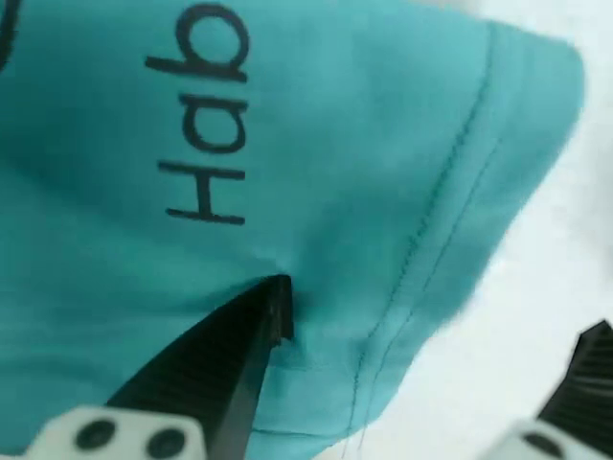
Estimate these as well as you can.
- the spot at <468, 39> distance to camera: 9.3 cm
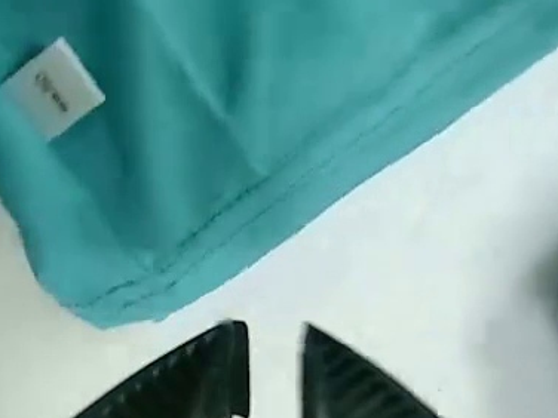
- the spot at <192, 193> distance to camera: 15.9 cm
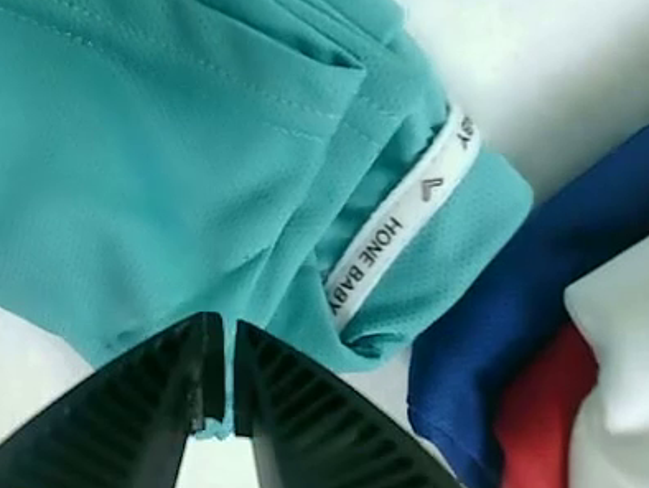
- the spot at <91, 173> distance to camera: 15.7 cm
